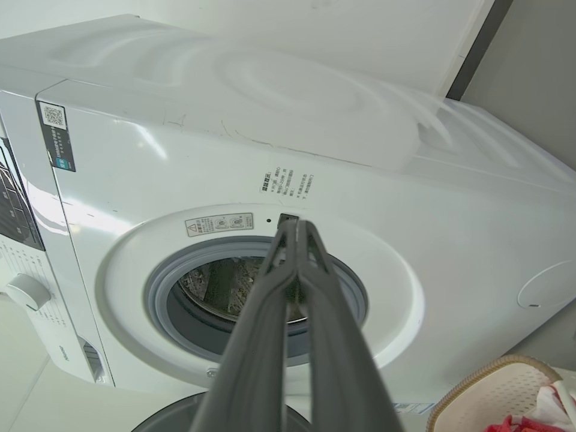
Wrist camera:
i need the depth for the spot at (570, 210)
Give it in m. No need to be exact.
0.33 m
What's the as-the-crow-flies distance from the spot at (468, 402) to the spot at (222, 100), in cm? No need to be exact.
61 cm
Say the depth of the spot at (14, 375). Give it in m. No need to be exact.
0.95 m
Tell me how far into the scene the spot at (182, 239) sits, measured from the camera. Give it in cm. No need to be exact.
38 cm
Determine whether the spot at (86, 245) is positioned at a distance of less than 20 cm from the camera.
no
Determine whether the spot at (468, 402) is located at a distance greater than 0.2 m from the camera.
yes
